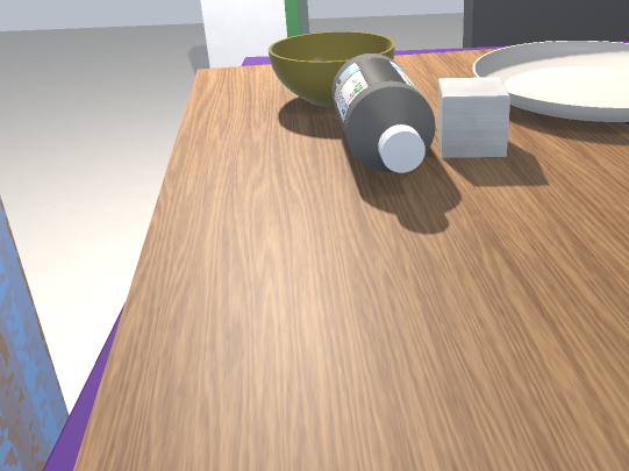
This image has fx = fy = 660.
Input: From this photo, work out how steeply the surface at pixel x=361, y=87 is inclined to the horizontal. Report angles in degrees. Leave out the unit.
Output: 34
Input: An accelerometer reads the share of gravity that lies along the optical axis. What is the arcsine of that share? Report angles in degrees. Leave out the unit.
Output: 30
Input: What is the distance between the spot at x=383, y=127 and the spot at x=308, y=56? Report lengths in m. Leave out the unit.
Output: 0.26
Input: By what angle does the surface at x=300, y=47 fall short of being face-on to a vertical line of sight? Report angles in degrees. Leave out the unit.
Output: 80
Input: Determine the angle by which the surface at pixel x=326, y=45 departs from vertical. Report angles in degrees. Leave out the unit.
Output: 13
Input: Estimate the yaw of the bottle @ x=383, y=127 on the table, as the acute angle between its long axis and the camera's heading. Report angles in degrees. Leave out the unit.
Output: 3
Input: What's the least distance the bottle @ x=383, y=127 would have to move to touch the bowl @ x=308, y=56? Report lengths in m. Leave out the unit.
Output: 0.03
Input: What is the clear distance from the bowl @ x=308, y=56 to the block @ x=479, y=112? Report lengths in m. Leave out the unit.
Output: 0.08
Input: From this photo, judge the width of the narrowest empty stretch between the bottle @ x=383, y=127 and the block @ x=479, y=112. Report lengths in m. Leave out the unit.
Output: 0.01
